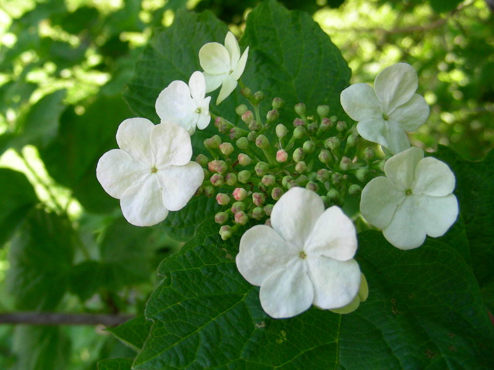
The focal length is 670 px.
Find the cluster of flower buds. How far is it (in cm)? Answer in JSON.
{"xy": [281, 161], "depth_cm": 12.7}
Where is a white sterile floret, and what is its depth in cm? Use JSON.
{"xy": [301, 256], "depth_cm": 11.5}
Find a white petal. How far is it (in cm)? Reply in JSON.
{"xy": [263, 254], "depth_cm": 11.4}
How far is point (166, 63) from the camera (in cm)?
15.8
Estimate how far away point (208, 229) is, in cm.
13.0
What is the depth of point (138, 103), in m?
0.155
